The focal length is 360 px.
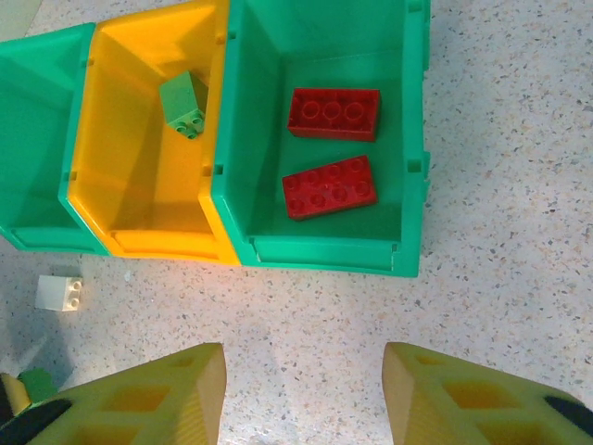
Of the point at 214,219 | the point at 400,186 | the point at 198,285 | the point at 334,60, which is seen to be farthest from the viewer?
the point at 198,285

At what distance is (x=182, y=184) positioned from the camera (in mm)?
320

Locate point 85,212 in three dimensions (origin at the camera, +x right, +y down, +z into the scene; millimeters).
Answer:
(-157, -10, 267)

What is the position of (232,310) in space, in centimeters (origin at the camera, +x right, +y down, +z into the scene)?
(-5.3, 6.8, 29.3)

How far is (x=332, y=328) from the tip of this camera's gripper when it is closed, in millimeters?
177

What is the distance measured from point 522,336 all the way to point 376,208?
0.12 m

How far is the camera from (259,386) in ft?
0.91

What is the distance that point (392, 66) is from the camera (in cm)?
26.9

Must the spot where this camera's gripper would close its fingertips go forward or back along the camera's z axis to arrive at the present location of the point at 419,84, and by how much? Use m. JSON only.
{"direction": "forward", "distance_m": 0.096}

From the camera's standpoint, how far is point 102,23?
0.27 meters

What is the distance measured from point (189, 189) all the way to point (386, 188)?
0.552 feet

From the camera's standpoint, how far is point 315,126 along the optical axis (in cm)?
27.0

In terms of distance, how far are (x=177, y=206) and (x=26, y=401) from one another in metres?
0.19

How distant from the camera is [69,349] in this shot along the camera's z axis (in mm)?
345

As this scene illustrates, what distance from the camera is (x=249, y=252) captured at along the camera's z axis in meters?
0.24

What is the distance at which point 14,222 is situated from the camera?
32.9cm

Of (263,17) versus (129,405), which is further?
(263,17)

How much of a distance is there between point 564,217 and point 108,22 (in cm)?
34.7

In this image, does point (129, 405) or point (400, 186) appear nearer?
point (129, 405)

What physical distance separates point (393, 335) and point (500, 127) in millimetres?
159

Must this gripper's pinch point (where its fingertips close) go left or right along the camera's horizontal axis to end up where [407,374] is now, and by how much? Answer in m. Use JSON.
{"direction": "right", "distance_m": 0.021}

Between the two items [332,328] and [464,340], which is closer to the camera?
[464,340]

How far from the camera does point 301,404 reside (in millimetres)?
264

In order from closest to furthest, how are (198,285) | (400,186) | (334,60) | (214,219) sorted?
(214,219), (400,186), (334,60), (198,285)

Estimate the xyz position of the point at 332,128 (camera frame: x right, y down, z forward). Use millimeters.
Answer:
(25, -71, 265)

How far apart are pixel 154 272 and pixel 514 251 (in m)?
0.28

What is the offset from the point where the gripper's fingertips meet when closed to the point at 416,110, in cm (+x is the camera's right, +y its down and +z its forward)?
(6.0, -9.4, 9.4)
